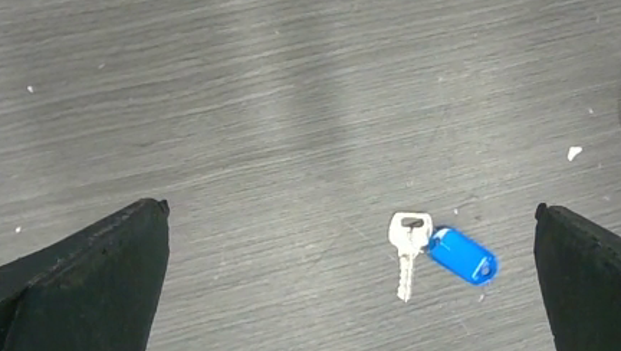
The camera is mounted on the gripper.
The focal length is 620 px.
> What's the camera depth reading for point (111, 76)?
32.9 centimetres
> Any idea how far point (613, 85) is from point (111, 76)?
29.1 centimetres
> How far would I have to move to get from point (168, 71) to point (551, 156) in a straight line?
22.7 centimetres
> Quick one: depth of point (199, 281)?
35.0 centimetres
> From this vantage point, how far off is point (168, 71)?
33.2 centimetres
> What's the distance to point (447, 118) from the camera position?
35.4 centimetres
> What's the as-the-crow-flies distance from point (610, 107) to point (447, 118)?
10.6 centimetres
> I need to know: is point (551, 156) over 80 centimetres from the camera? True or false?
false
